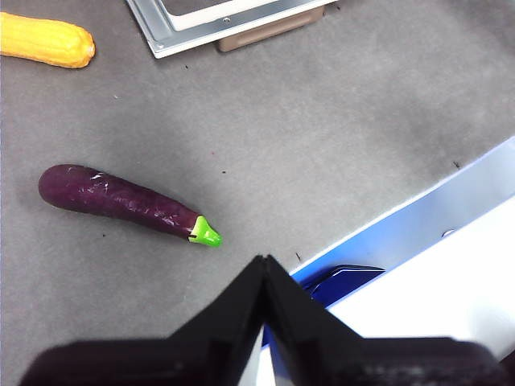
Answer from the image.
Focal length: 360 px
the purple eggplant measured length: 15.3 centimeters
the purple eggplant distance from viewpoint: 31.7 centimeters
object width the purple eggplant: 3.4 centimeters
